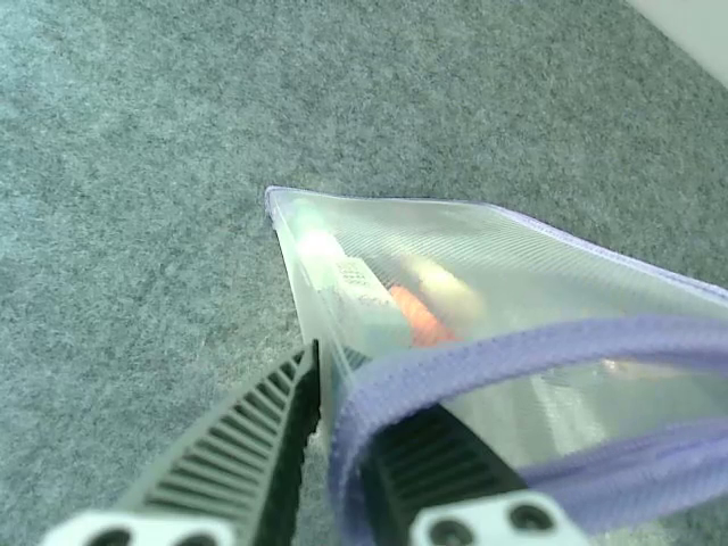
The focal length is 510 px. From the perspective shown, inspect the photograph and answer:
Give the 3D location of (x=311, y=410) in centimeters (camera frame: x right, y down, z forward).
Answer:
(-1.2, 3.3, 12.5)

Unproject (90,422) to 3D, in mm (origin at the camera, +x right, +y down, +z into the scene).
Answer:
(-130, 71, 246)

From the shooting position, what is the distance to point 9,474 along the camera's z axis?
234mm

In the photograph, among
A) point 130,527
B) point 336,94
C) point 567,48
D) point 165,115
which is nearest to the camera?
point 130,527

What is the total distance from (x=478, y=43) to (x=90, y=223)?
0.258m

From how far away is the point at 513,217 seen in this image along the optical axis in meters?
0.323

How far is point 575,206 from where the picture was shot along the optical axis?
343 mm

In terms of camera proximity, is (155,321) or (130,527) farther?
(155,321)

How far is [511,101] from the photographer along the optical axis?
1.109 feet

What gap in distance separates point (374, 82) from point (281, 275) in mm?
131

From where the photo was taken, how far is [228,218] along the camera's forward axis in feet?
0.905

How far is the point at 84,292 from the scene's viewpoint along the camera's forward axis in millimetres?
252

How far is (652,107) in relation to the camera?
0.373 meters

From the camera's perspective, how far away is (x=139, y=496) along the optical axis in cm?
8.2

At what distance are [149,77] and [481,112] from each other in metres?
0.198

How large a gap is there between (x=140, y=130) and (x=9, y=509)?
0.191 meters

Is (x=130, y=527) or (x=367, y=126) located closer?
(x=130, y=527)

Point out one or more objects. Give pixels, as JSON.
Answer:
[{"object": "pouch", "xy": [513, 296]}]
